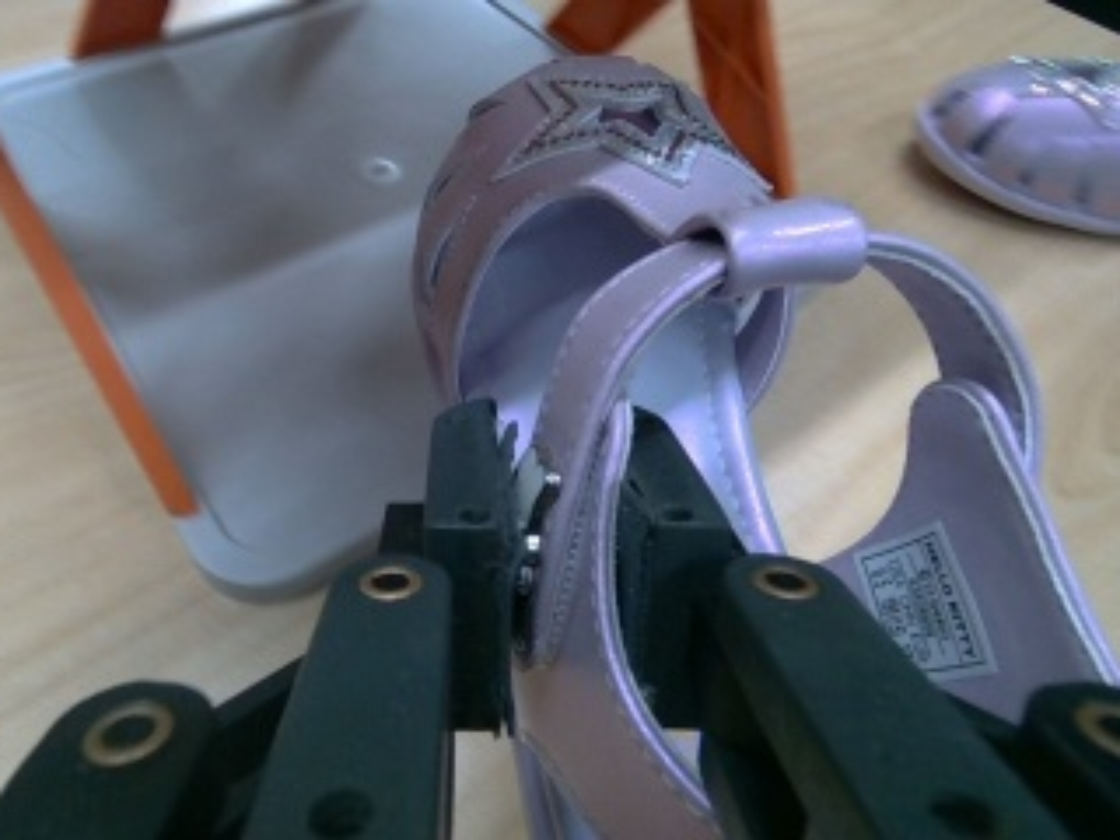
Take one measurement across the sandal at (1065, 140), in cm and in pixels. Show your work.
Physical size: about 6.0 cm
Endpoints: (1058, 223), (1073, 59)
Apparent size = sqrt((1073 - 1058)^2 + (223 - 59)^2) = 165 px
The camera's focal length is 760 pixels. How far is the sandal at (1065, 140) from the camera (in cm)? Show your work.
Distance = focal length * physical size / apparent size = 760 * 6.0 / 165 = 27.6 cm
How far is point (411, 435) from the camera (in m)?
0.217
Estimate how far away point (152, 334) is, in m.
0.234
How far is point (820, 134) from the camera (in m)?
0.329
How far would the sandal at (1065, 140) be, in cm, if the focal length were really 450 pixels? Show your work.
Distance = focal length * physical size / apparent size = 450 * 6.0 / 165 = 16.4 cm
